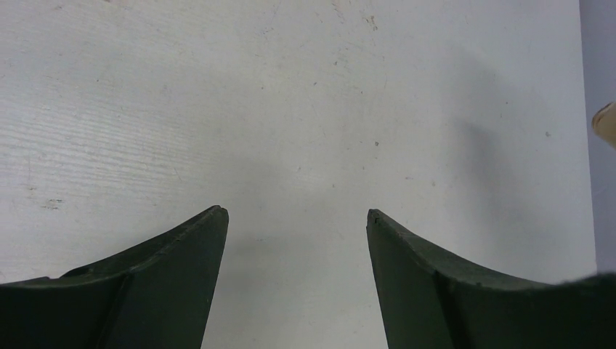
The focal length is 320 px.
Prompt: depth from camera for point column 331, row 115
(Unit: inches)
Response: 11.2in.

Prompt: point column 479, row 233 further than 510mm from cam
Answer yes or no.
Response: No.

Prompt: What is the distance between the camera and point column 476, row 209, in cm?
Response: 39.4cm.

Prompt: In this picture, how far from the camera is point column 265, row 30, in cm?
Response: 25.7cm.

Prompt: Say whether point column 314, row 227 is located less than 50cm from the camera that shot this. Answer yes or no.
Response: Yes.

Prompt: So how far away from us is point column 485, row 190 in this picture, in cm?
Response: 40.8cm.

